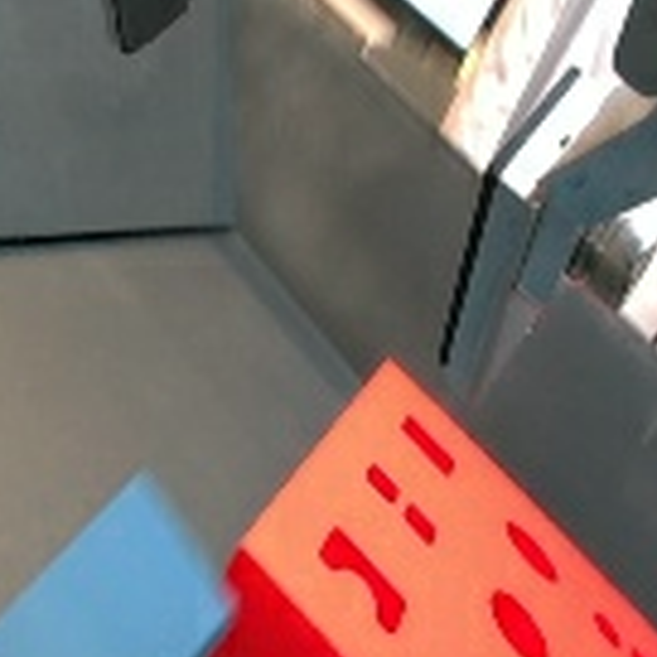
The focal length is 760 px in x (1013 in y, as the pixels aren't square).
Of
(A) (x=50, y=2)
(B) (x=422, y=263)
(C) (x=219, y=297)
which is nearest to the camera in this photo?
(A) (x=50, y=2)

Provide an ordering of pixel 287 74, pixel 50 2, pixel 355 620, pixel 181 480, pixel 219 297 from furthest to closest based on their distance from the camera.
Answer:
pixel 287 74 → pixel 219 297 → pixel 50 2 → pixel 181 480 → pixel 355 620

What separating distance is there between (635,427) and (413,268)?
0.174 metres

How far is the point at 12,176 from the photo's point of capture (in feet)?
1.398

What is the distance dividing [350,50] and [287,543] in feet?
1.208

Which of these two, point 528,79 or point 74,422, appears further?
point 528,79

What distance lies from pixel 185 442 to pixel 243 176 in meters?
0.263

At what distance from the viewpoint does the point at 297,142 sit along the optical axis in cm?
61.7

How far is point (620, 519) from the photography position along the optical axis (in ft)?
1.729

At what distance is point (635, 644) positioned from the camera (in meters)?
0.461

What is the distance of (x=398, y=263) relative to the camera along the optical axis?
0.585m

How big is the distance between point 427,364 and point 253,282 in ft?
0.465

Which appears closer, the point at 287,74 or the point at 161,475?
the point at 161,475

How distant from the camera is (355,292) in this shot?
1.956 ft

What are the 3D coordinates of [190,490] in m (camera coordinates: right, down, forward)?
(-0.072, 0.063, 0.390)

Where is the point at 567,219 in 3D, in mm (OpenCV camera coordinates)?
(34, -12, 110)

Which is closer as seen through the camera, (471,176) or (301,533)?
(301,533)

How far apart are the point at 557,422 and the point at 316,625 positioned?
293mm

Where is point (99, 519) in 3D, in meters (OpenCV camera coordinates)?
(-0.061, 0.038, 0.197)

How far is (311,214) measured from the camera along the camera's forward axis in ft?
2.008

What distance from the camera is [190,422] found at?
0.426 meters

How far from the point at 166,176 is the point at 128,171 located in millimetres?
43

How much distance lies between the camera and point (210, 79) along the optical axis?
61.2cm
